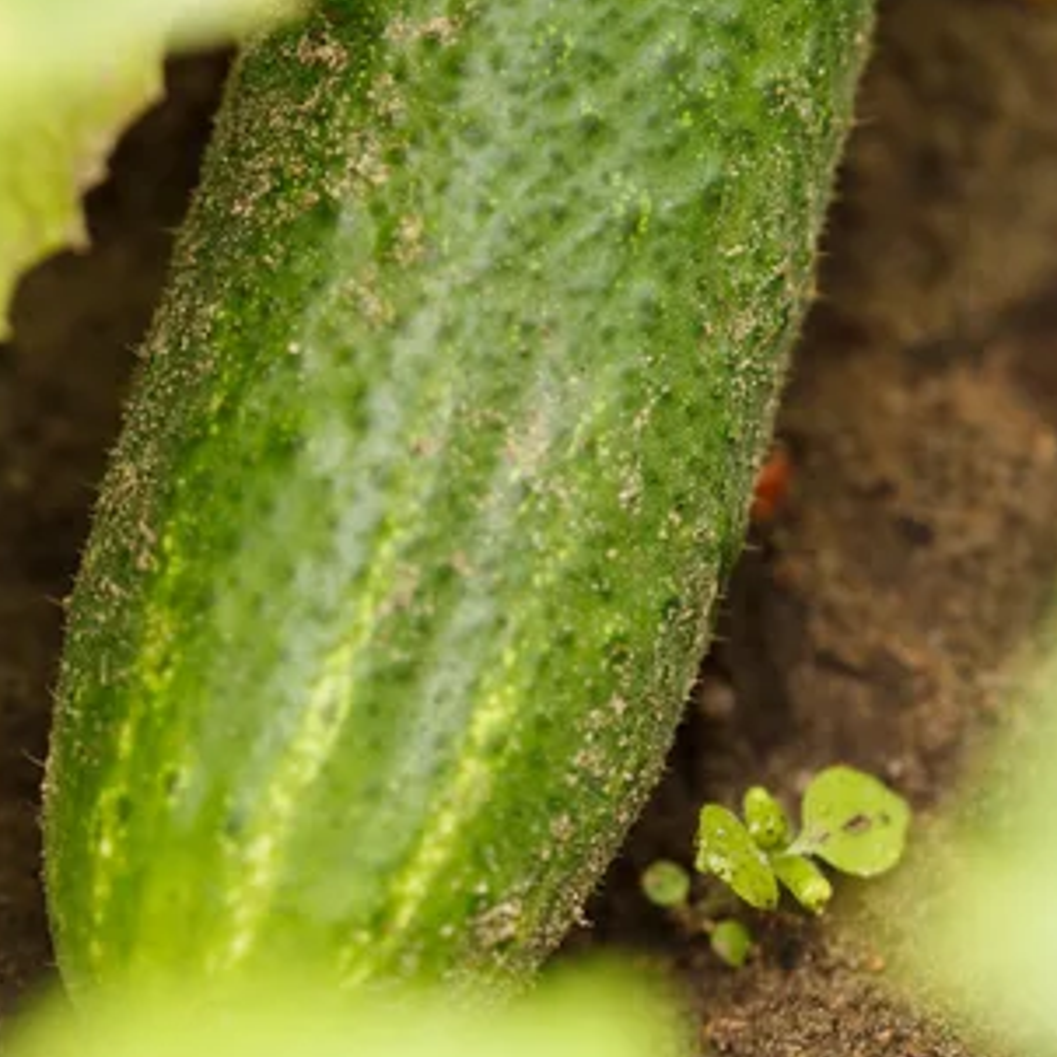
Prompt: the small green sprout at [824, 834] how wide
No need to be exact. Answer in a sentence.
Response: Width-wise, the small green sprout at [824, 834] comes in at 0.01 metres.

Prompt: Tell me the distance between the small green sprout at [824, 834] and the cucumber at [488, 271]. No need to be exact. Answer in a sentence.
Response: The direct distance between the small green sprout at [824, 834] and the cucumber at [488, 271] works out to 0.06 metres.

